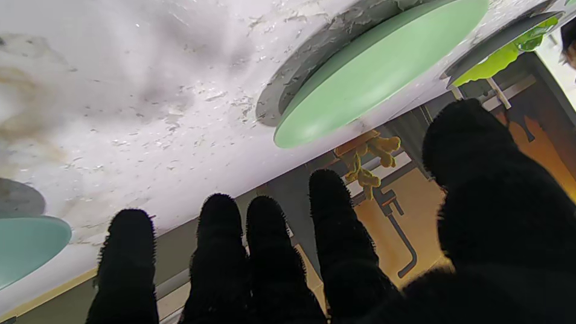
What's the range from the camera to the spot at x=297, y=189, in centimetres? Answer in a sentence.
The z-distance from the camera to the spot at x=297, y=189 is 60.8 centimetres.
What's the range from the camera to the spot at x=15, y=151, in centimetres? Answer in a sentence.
The z-distance from the camera to the spot at x=15, y=151 is 12.8 centimetres.
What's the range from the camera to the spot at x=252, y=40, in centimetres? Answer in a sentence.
The z-distance from the camera to the spot at x=252, y=40 is 14.8 centimetres.
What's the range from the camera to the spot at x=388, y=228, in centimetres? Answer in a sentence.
The z-distance from the camera to the spot at x=388, y=228 is 67.8 centimetres.
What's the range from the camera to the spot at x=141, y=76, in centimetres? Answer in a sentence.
The z-distance from the camera to the spot at x=141, y=76 is 12.9 centimetres.
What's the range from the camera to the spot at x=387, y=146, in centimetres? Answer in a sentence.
The z-distance from the camera to the spot at x=387, y=146 is 71.2 centimetres.
